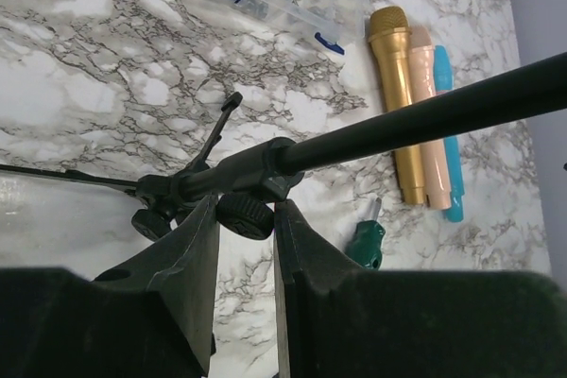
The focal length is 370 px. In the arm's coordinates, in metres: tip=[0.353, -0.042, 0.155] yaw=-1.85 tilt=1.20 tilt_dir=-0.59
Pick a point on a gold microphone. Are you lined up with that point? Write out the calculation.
Gold microphone: at (389, 27)
Spot straight below the gripper: (134, 221)
Error right in the picture: about 0.258 m
Error up in the picture: about 0.224 m
Picture right, in the arm's axes = (cos(yaw), sin(yaw)) = (cos(-1.85), sin(-1.85)) = (-0.276, -0.961)
Picture up, in the arm's axes = (-sin(yaw), cos(yaw)) = (0.961, -0.276)
Move = error right * picture right + error up * picture up = 0.258 * (-0.276, -0.961) + 0.224 * (0.961, -0.276) = (0.144, -0.310) m
New position = tip + move = (0.353, -0.042) + (0.144, -0.310) = (0.497, -0.352) m
Distance to move = sqrt(0.144^2 + (-0.310)^2) = 0.342 m
Lined up (within 0.02 m)? 0.342 >= 0.02, so no
